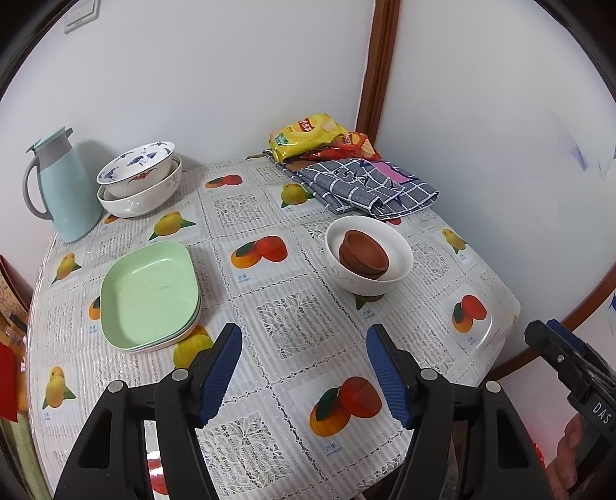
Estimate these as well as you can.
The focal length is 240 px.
Question: distance from camera to the surface at (427, 169)?
Answer: About 57.0 cm

Question: Work out how much farther the surface at (238, 179) lies from the camera than the surface at (477, 338) does.
Answer: About 20.9 cm

Question: Now find how far the surface at (280, 128) is from the surface at (238, 179).
Answer: About 22.8 cm

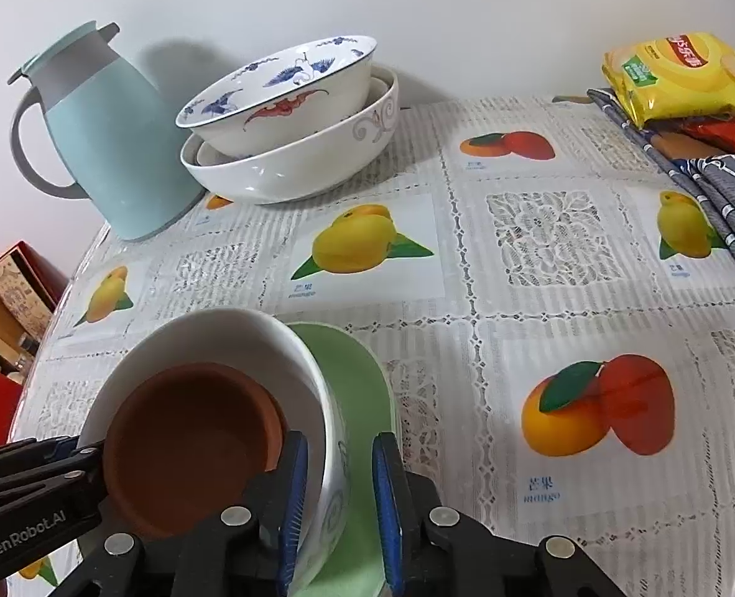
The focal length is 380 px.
Question: distance from camera to the surface at (441, 105)?
Answer: About 37.7 cm

Question: Work out how much farther the surface at (224, 117) lies from the camera than the surface at (271, 400) does.
Answer: About 9.7 cm

Question: Now find how far the surface at (101, 274) is from the surface at (249, 443).
Answer: About 32.1 cm

